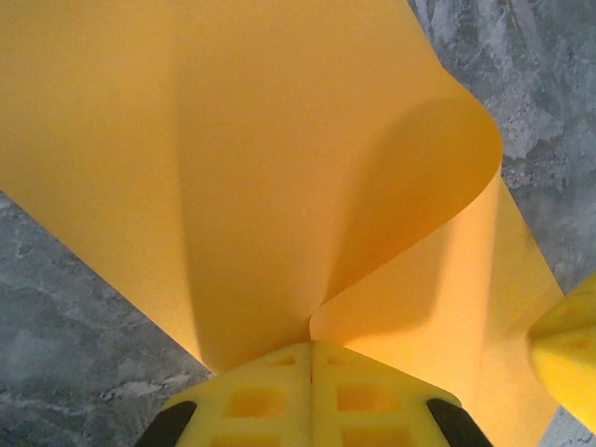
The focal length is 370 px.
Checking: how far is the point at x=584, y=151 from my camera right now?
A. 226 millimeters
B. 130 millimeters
B.
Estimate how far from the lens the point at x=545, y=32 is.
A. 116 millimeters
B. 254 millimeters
A.
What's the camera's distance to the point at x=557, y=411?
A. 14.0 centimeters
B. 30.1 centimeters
A.
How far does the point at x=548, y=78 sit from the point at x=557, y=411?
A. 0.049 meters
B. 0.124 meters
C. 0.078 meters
B.
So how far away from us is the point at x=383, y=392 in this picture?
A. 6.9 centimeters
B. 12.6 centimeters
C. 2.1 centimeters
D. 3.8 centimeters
A.
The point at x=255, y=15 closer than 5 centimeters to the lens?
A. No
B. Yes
A.
